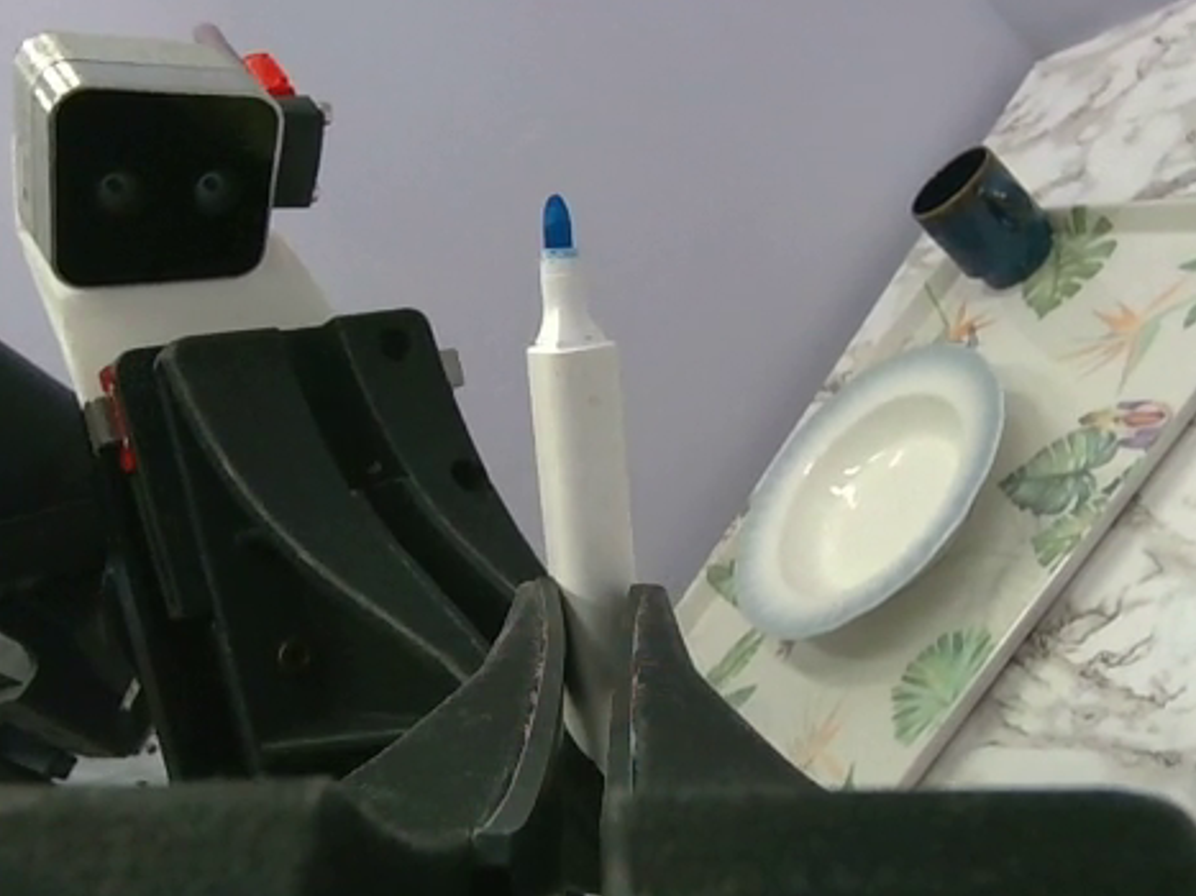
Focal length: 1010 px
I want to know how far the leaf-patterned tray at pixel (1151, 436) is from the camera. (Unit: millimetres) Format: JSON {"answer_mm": 497}
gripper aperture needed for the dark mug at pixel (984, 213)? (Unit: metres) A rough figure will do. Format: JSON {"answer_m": 0.06}
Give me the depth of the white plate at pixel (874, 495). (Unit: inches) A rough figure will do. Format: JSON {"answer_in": 25}
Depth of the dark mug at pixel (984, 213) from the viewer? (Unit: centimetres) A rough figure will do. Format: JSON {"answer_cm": 64}
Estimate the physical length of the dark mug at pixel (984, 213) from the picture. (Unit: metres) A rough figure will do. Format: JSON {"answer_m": 0.09}
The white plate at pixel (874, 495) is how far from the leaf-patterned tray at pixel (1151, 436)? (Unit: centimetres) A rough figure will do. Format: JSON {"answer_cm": 18}
